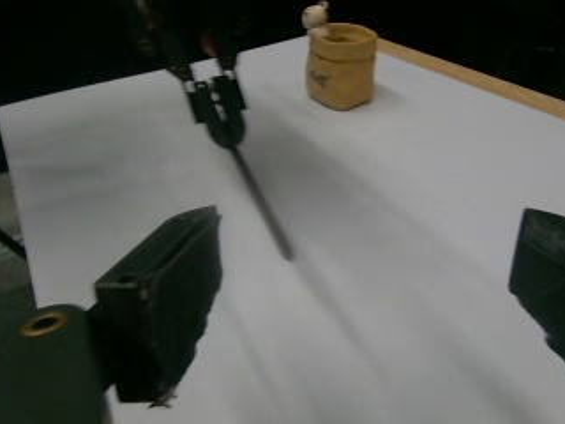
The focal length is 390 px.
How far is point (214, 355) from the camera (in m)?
0.22
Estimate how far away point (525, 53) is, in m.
1.48
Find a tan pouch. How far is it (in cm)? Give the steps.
Position in the image: (339, 68)
Endpoints: (339, 23), (339, 110)
Apparent size = 110 − 23 = 87 px
Actual size ≈ 10.0 cm
Depth = focal length × actual size ÷ apparent size = 390 × 10.0 ÷ 87 = 44.8 cm
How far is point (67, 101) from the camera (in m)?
0.48
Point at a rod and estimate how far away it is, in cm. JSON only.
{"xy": [258, 204], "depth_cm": 31.8}
